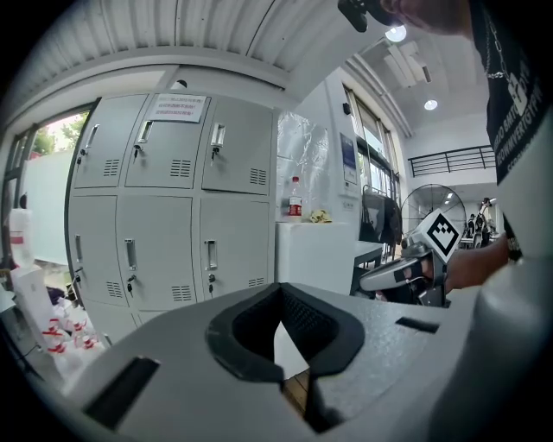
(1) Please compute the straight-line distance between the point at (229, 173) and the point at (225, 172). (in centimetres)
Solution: 1.3
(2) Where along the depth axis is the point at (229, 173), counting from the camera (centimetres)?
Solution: 45.5
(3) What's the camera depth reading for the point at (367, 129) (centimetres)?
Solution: 253.1
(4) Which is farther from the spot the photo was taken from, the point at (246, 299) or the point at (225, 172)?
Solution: point at (225, 172)
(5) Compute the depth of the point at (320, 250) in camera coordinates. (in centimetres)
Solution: 59.3
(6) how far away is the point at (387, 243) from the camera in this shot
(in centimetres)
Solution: 148.2
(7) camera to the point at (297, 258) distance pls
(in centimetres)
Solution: 53.7
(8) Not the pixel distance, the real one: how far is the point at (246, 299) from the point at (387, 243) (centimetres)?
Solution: 210.6
